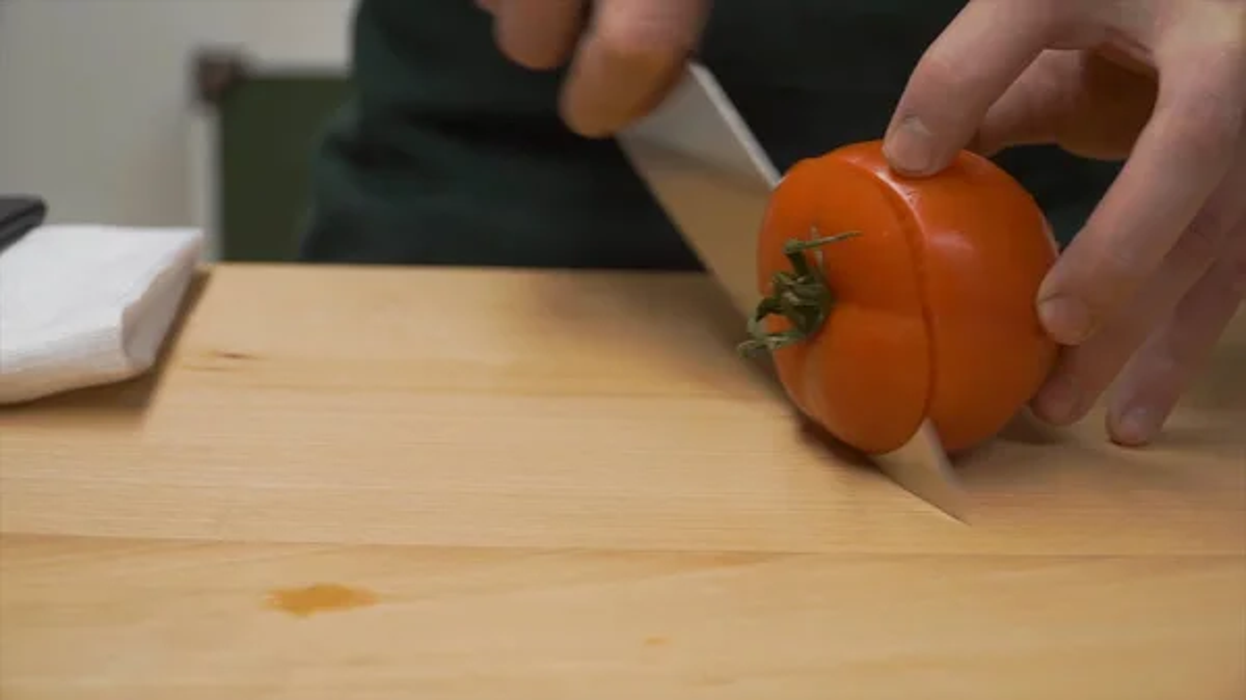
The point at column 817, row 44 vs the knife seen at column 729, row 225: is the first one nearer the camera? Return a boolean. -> False
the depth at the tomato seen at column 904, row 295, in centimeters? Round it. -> Approximately 51 cm
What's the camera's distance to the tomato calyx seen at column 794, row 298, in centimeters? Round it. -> Approximately 53 cm
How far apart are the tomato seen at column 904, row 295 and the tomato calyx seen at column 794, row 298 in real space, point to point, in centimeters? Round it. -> Approximately 3 cm
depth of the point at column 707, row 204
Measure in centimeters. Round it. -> Approximately 61 cm
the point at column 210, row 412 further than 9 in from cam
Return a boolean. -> True
